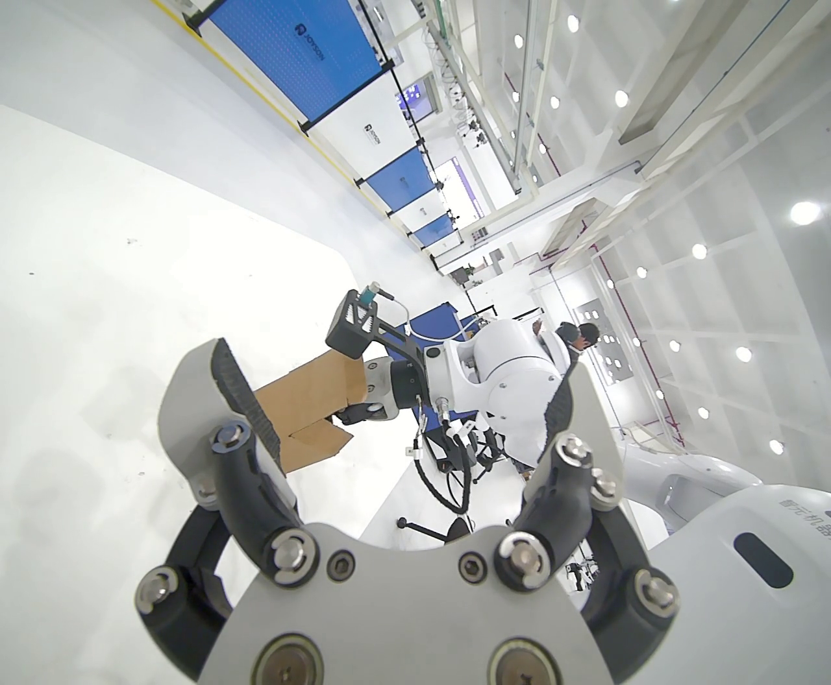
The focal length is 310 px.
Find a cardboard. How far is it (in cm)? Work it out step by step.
Pixel: (298, 403)
Endpoints: (304, 365), (337, 453)
Apparent size = √((337 - 304)² + (453 - 365)²) = 94 px
Actual size ≈ 10.9 cm
Distance = focal length × actual size / apparent size = 310 × 10.9 / 94 = 35.9 cm
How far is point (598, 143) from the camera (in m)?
4.945
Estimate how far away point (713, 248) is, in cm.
428.7
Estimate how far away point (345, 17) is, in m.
2.465
